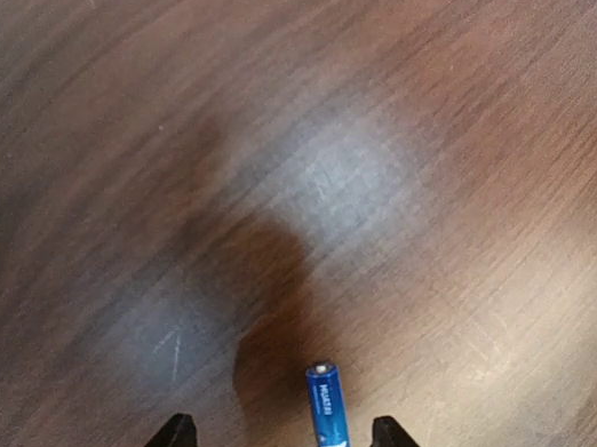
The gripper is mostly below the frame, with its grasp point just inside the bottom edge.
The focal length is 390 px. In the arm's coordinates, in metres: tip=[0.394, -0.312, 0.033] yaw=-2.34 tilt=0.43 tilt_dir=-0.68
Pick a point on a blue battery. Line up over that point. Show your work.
Blue battery: pixel (323, 377)
Where the gripper would land: (286, 397)
Offset right in the image ≈ 0.011 m
Offset up in the image ≈ 0.010 m
Image right, in the arm's axes = (cos(yaw), sin(yaw)) = (cos(-2.34), sin(-2.34)) = (-0.696, -0.718)
Image up, in the arm's axes = (-sin(yaw), cos(yaw)) = (0.718, -0.696)
Move = offset right × image right + offset up × image up = 0.011 × (-0.696, -0.718) + 0.010 × (0.718, -0.696) = (0.000, -0.015) m
Target = tip + move = (0.394, -0.312) + (0.000, -0.015) = (0.394, -0.327) m
Length of the move = √(0.000² + (-0.015)²) = 0.015 m
Lined up to begin with (within 0.02 m)? 0.015 < 0.02, so yes
